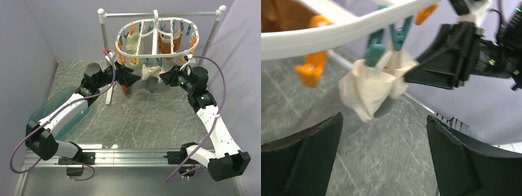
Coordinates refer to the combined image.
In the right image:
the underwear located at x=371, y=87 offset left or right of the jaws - Left by 0.019 m.
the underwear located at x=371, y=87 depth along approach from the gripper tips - 0.059 m.
